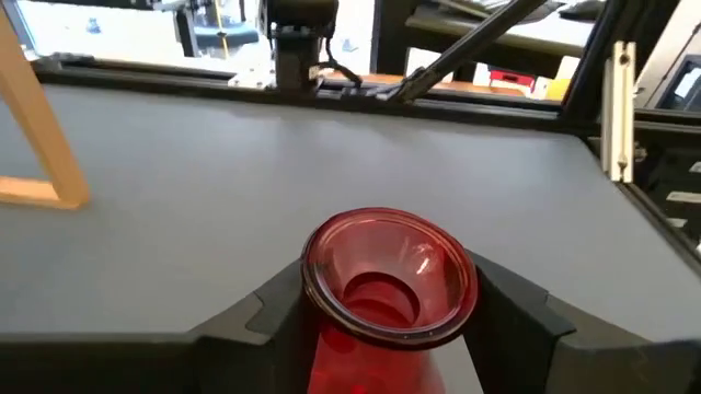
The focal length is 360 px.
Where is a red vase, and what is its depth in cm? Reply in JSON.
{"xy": [390, 274], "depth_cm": 9.8}
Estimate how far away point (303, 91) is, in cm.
45.5
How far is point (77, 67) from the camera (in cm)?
49.8
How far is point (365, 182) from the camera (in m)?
0.326
